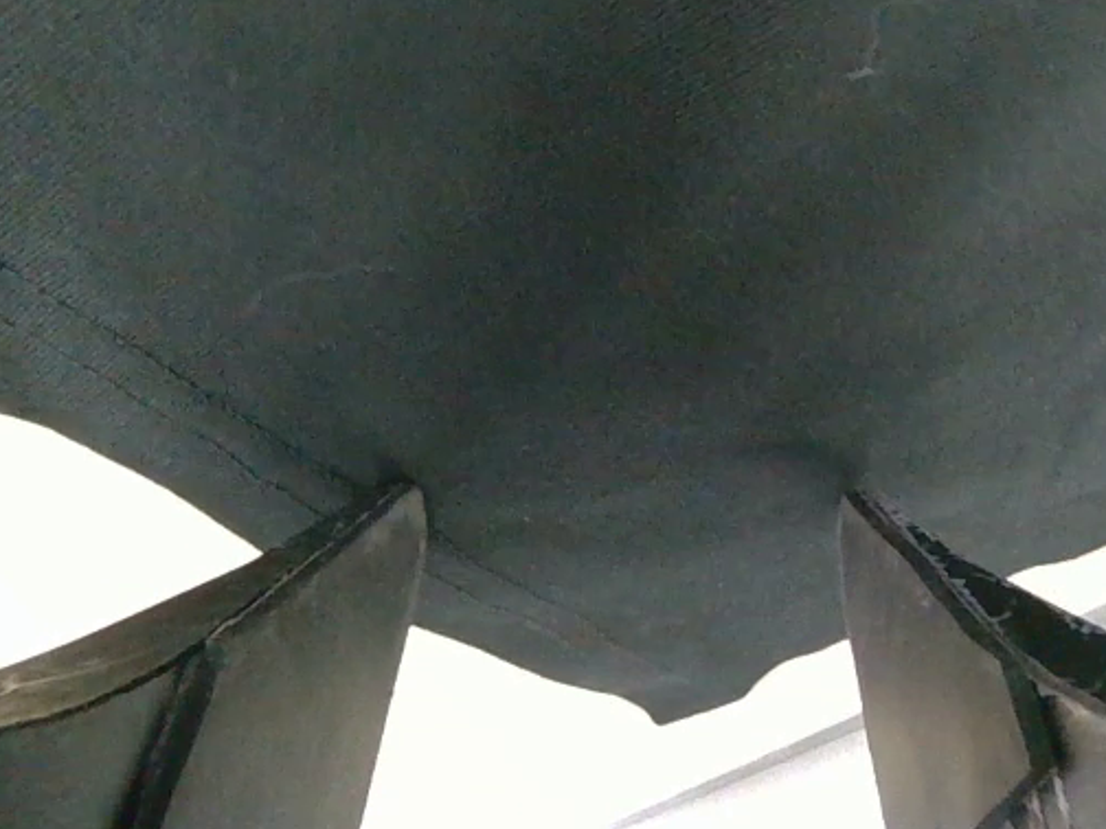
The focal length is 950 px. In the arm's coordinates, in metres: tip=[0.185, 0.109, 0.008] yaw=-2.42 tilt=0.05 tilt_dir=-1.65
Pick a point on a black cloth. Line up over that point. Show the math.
Black cloth: pixel (639, 176)
Going straight down, the gripper lands at: (628, 499)
Offset right in the picture ~ 0.002 m
Offset up in the picture ~ 0.062 m
Picture right, in the arm's axes = (cos(yaw), sin(yaw)) = (cos(-2.42), sin(-2.42)) = (-0.751, -0.661)
Picture up, in the arm's axes = (-sin(yaw), cos(yaw)) = (0.661, -0.751)
Move = offset right * picture right + offset up * picture up = 0.002 * (-0.751, -0.661) + 0.062 * (0.661, -0.751) = (0.039, -0.048) m
Target = tip + move = (0.185, 0.109) + (0.039, -0.048) = (0.224, 0.061) m
Distance to move = sqrt(0.039**2 + (-0.048)**2) = 0.062 m
Lined up before the move (within 0.02 m)? 0.062 >= 0.02, so no
